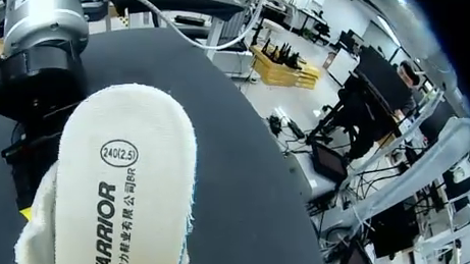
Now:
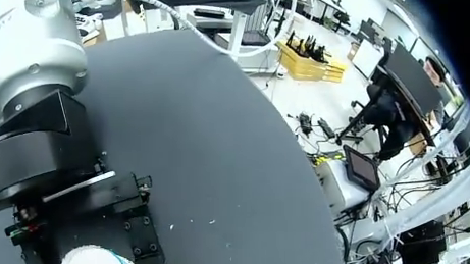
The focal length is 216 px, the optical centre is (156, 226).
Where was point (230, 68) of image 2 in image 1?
[197, 56]
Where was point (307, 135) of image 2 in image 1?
[276, 134]
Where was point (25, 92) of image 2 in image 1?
[46, 41]
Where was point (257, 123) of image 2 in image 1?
[216, 93]
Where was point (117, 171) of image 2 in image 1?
hidden
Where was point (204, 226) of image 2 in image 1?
hidden
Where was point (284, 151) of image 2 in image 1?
[240, 112]
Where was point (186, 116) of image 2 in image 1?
[156, 86]
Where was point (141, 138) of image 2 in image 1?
hidden
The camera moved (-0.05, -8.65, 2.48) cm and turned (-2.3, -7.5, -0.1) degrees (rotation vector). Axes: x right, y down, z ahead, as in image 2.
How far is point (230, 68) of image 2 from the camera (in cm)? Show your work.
In image 1: (197, 56)
Lens distortion: too large to triangulate
Depth ≈ 26.8 cm
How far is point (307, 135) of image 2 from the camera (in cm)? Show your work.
In image 1: (276, 134)
Lens distortion: too large to triangulate
Depth ≈ 109.2 cm
